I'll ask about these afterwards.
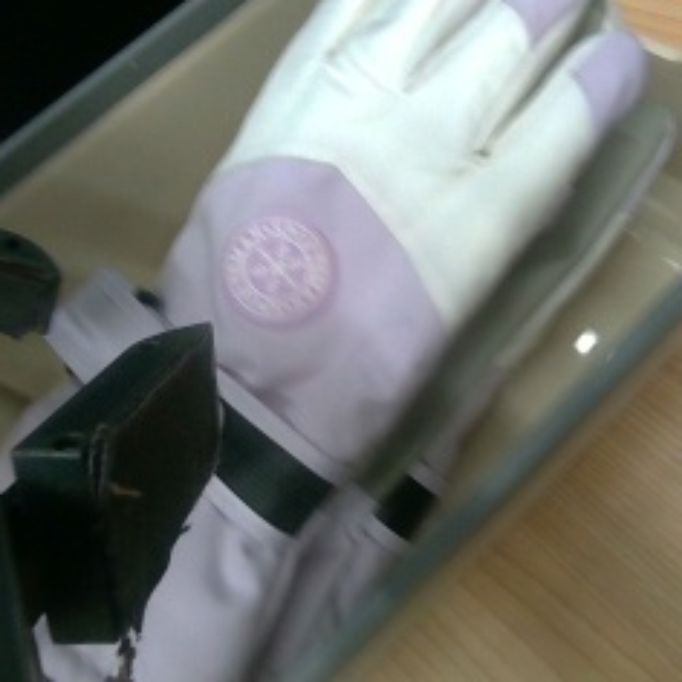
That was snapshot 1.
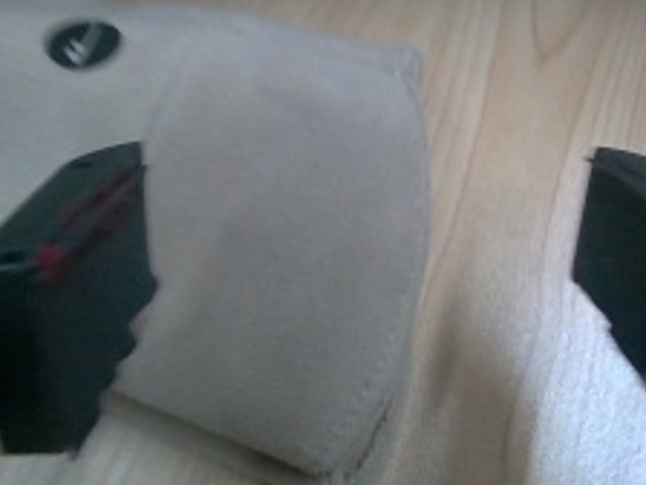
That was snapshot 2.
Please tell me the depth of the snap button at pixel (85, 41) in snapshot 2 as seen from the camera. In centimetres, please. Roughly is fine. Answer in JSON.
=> {"value_cm": 11}
